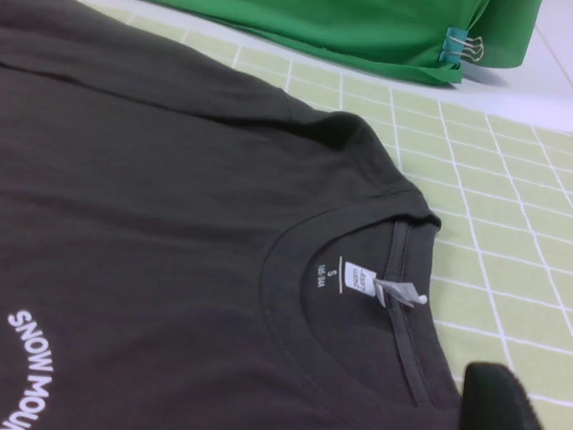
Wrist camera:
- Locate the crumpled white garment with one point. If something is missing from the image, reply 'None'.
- None
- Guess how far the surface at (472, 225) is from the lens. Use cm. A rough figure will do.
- 45 centimetres
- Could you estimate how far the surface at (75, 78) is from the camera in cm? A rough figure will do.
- 48 centimetres
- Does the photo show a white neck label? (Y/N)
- Y
